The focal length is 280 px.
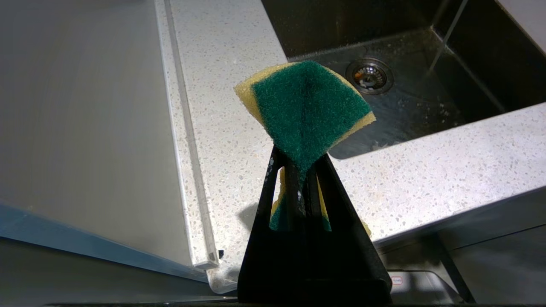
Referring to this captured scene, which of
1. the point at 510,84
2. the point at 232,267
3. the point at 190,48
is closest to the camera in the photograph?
the point at 232,267

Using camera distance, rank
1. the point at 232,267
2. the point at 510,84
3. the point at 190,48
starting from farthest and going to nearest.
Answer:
the point at 510,84, the point at 190,48, the point at 232,267

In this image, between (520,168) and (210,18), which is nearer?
(520,168)

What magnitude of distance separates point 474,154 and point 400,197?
108mm

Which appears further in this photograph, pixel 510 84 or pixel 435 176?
pixel 510 84

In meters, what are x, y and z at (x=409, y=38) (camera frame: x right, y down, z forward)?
(0.369, -0.323, 0.748)

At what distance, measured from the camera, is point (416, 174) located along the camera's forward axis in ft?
1.026

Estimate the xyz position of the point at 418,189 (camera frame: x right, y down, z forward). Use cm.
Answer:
(16.0, 3.5, 30.5)

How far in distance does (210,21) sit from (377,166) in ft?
1.167

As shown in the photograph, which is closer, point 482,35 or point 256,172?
point 256,172

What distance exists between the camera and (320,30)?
2.196ft

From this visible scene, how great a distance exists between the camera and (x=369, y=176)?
1.030 ft

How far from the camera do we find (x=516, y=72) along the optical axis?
0.590 meters

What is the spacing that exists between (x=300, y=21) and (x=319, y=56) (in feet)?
0.368

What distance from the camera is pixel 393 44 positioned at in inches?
29.04

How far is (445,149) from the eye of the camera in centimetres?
32.4

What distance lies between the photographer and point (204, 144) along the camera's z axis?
348mm

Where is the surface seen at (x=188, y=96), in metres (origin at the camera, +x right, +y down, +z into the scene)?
(-0.118, -0.084, 0.383)

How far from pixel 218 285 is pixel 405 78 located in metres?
0.654

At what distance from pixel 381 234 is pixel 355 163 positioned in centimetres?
8.2

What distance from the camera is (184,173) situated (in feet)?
1.067

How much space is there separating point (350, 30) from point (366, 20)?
44 mm

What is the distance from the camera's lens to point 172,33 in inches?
17.65
